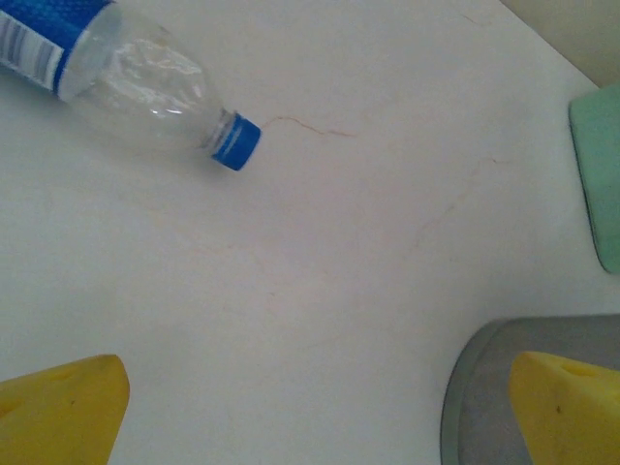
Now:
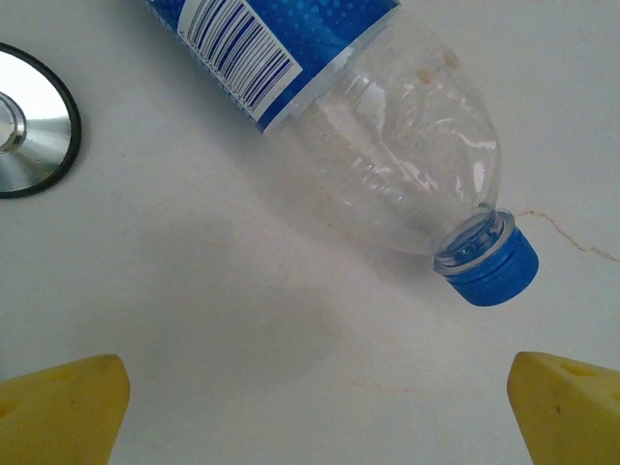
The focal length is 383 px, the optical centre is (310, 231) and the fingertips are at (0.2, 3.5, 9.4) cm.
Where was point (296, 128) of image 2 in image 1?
[78, 87]
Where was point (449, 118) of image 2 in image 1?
[164, 60]
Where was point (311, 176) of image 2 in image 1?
[104, 119]
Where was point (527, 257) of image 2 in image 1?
[249, 128]
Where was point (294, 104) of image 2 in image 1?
[67, 71]
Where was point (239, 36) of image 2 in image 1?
[15, 38]
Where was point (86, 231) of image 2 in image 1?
out of view
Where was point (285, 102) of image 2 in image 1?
[61, 71]
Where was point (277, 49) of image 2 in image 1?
[42, 41]
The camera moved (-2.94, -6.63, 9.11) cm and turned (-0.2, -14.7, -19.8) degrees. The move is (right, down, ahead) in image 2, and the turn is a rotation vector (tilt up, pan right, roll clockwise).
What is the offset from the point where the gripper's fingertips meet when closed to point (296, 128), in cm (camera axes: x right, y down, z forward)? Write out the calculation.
Same point in image 1: (78, 87)
Lens distortion: small
Without the rotation = (78, 87) rotated by (0.2, 14.7, 19.8) degrees = (249, 51)
Disparity in y = 51 - 128 = -77 px
Pixels from centre = 51 - 231 = -180 px
Depth = (focal length × move down - pixels from centre × move ahead) / disparity = (383 × (-6.63) - (-180) × 9.11) / (-77) = (-2539.29 - (-1639.8)) / (-77) = -899.49 / (-77) = 11.7 cm
Right of the camera = (x - centre x) × depth / focal length = (296 - 310) × 11.7 / 383 = -0.4 cm
Down from the camera = (y - centre y) × depth / focal length = (128 - 231) × 11.7 / 383 = -3.1 cm
From the fingertips = (right, down, depth) - fingertips = (-0.4, -3.1, 11.7) - (0.2, 3.5, 9.4) = (-0.6, -6.6, 2.3) cm
Between the fingers? no
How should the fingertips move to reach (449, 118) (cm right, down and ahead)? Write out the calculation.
Same point in image 1: (164, 60)
Lens distortion: small
Without the rotation = (164, 60) rotated by (0.2, 14.7, 19.8) degrees = (329, 44)
Disparity in x = 329 - 449 = -120 px
Pixels from centre = 329 - 310 = 19 px
Depth = (focal length × move right - pixels from centre × move ahead) / disparity = (383 × (-2.94) - 19 × 9.11) / (-120) = (-1126.02 - 173.09) / (-120) = -1299.11 / (-120) = 10.8 cm
Right of the camera = (x - centre x) × depth / focal length = (449 - 310) × 10.8 / 383 = 3.9 cm
Down from the camera = (y - centre y) × depth / focal length = (118 - 231) × 10.8 / 383 = -3.2 cm
From the fingertips = (right, down, depth) - fingertips = (3.9, -3.2, 10.8) - (0.2, 3.5, 9.4) = (3.7, -6.7, 1.4) cm
Between the fingers? no
